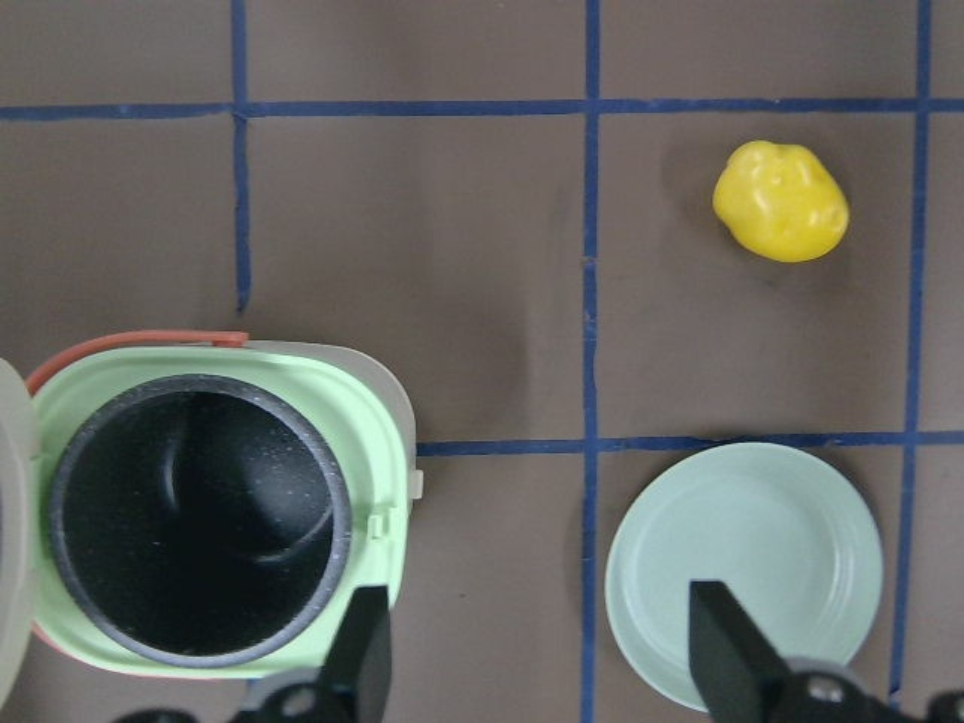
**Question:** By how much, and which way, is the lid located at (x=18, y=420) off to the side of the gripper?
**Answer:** Roughly 22.0 centimetres to the left for the lid located at (x=18, y=420).

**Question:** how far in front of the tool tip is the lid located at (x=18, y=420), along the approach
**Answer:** I'd say 15.1 centimetres.

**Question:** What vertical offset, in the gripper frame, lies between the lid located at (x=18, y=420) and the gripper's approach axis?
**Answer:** Nudge it 1.8 centimetres up.

